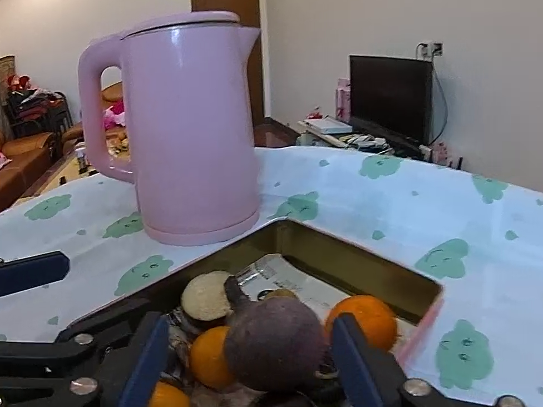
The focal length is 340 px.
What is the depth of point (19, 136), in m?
3.20
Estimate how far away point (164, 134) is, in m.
0.30
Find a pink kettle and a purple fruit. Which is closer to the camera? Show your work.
Pink kettle: at (192, 167), depth ≈ 31.7 cm
Purple fruit: at (276, 343), depth ≈ 14.3 cm
Depths: 14.3 < 31.7
Closer to the camera: purple fruit
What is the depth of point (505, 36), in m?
0.96
